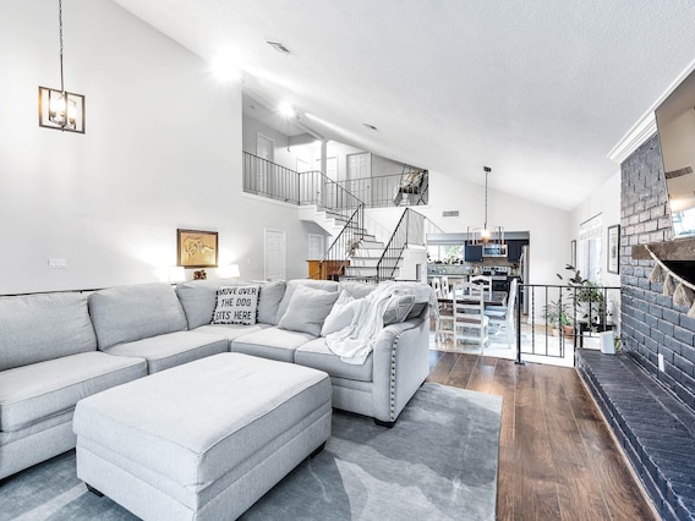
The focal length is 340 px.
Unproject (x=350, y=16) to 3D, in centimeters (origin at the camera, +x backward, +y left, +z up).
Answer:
(-244, -2, 173)

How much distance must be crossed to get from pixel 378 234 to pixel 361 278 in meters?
3.08

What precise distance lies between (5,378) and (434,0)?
3.33 metres

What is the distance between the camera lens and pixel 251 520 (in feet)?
5.25

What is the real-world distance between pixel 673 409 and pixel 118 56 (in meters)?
6.91

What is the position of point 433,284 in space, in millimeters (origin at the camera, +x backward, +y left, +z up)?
(-6012, -1522, -418)

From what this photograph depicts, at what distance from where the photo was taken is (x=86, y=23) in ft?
14.8

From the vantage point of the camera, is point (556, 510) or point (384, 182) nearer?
point (556, 510)

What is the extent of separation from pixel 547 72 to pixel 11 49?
5355mm

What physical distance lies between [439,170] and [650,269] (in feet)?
18.4

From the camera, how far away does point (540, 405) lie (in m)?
2.79

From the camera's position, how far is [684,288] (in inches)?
70.4

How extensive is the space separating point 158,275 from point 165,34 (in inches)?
147

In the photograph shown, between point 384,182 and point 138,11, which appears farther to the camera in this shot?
point 384,182

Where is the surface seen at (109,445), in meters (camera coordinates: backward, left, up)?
(-1.61, 1.09, -0.85)

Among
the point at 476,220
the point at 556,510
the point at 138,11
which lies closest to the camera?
the point at 556,510

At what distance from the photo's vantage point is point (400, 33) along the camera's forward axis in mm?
2306

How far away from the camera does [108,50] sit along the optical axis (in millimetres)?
4717

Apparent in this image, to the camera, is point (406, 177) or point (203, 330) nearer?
point (203, 330)

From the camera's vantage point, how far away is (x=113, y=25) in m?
4.80

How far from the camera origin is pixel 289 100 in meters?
6.19

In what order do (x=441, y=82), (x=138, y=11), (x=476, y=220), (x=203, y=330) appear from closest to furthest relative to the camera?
(x=441, y=82), (x=203, y=330), (x=138, y=11), (x=476, y=220)

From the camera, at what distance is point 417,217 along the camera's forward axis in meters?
8.41
